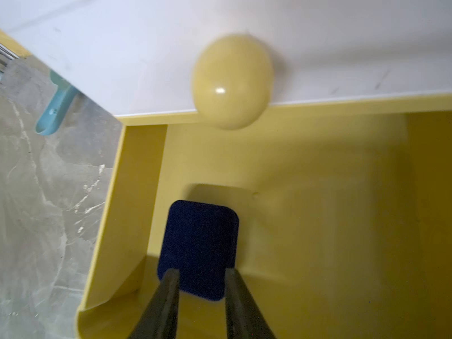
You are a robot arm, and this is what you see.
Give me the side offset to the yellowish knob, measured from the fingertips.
10 mm to the right

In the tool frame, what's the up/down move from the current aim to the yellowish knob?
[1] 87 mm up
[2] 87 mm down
[1] 87 mm up

